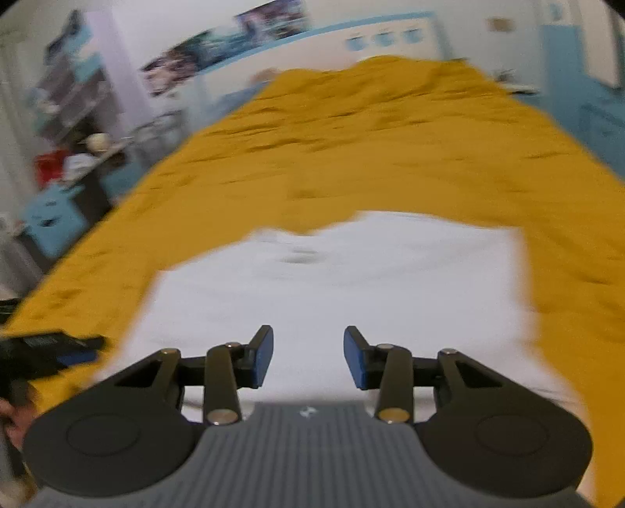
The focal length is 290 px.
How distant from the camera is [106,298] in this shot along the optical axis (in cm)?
47.1

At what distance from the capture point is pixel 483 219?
0.326m

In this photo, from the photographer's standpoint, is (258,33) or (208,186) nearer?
(208,186)

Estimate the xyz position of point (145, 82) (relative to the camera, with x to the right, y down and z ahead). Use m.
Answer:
(-1.265, -1.393, 1.658)

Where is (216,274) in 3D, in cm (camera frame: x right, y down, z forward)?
(-13.4, 1.5, 40.2)

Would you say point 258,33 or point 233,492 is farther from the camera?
point 258,33

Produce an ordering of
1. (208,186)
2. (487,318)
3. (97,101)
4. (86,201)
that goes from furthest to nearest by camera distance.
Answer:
(86,201)
(97,101)
(208,186)
(487,318)

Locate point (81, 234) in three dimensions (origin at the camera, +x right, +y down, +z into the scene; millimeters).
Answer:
(-1589, -206, 1564)

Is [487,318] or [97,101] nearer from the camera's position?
[487,318]

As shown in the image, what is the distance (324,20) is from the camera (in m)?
1.275

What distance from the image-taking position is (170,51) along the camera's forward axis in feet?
4.883

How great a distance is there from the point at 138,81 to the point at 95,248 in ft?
5.866

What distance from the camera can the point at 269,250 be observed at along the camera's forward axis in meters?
0.410

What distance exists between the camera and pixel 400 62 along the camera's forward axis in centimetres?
106.0

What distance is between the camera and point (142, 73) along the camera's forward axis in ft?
5.259

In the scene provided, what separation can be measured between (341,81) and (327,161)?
75.7cm

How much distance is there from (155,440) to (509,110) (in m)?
0.996

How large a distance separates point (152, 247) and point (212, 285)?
0.294m

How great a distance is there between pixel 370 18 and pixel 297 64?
21.00 inches

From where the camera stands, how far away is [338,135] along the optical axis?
78.3 cm

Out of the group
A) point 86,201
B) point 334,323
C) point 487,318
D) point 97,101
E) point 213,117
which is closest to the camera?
point 487,318

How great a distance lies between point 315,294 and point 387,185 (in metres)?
0.254

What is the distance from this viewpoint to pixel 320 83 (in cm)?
114.7
